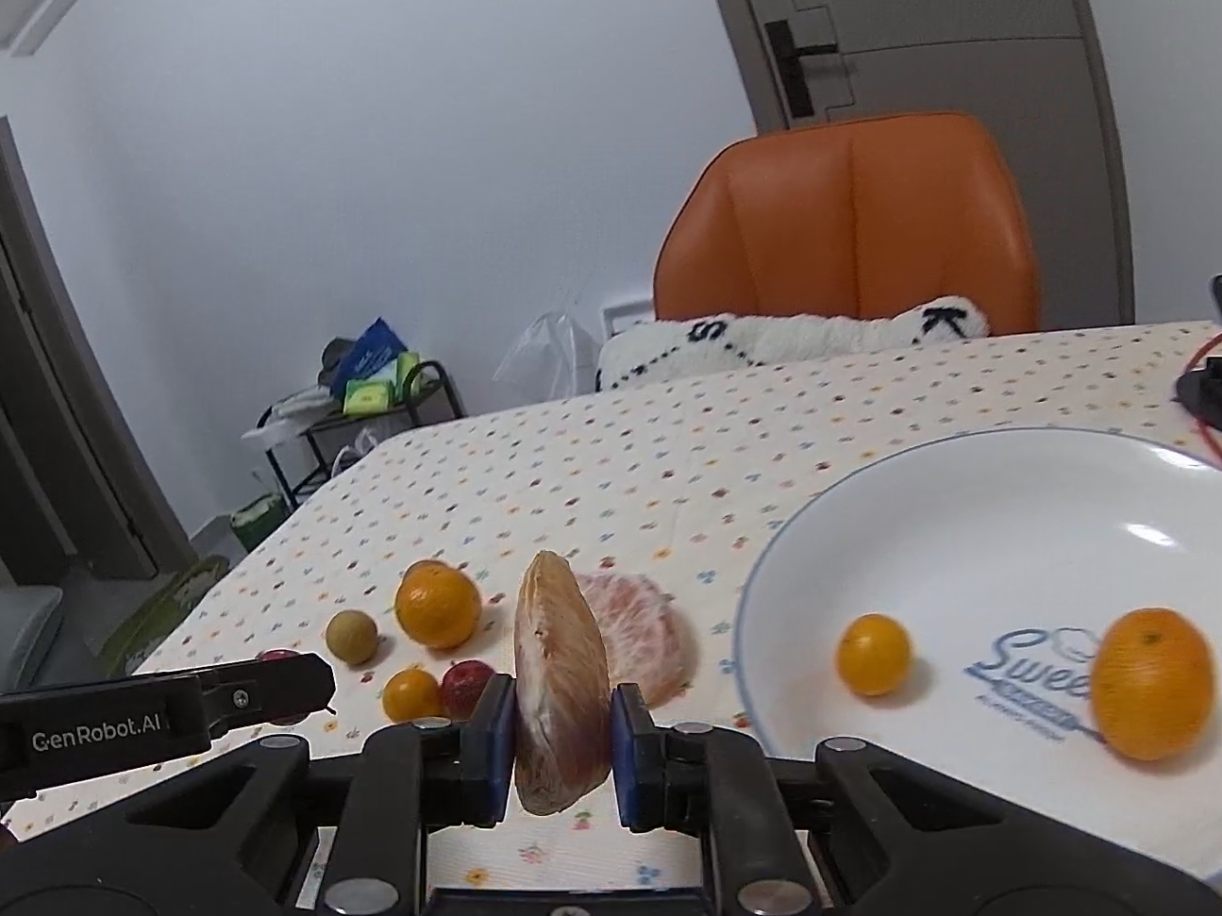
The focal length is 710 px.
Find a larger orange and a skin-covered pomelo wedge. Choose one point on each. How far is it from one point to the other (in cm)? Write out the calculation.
Larger orange: pixel (1151, 682), depth ≈ 13.3 cm
Skin-covered pomelo wedge: pixel (561, 677), depth ≈ 12.6 cm
Gap across the image ≈ 15.2 cm
Depth gap = 13.3 - 12.6 = 0.7 cm
Distance = √(gap across the image² + depth gap²) = √(15.2² + 0.7²) = 15.2 cm
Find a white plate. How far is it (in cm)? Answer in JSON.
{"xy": [1022, 489], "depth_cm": 23.9}
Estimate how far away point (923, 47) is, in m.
1.151
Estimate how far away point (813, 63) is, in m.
1.261
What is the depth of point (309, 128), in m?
1.698
